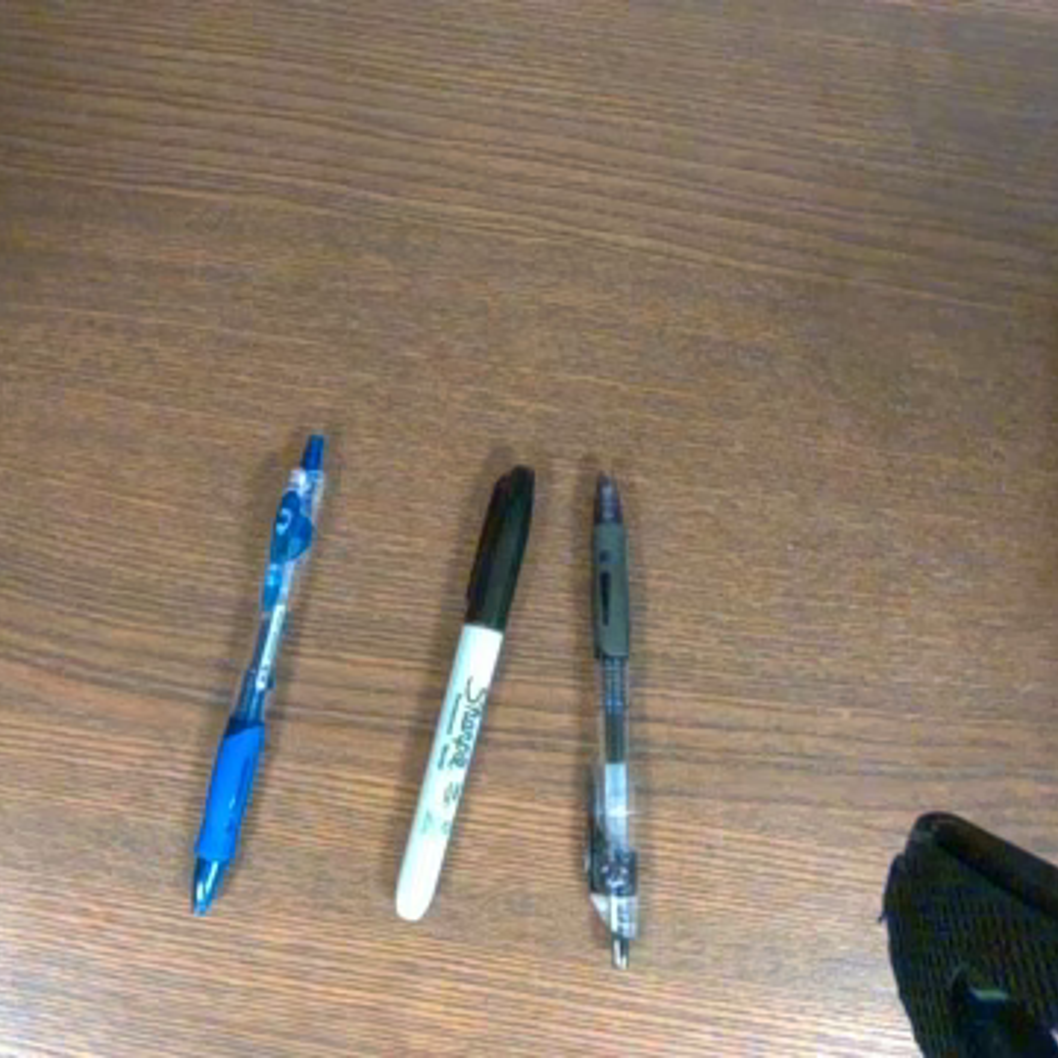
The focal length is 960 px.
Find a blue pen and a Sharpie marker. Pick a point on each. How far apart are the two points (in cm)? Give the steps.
Blue pen: at (236, 768), depth ~ 27.6 cm
Sharpie marker: at (509, 512), depth ~ 28.8 cm
Difference in the image plane ~ 10.9 cm
Depth difference = 28.8 - 27.6 = 1.2 cm
Straight-line distance = sqrt(difference in the image plane**2 + depth difference**2) = sqrt(10.9**2 + 1.2**2) = 11.0 cm
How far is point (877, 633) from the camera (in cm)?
29.2
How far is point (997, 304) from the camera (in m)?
0.309
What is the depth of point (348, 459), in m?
0.300
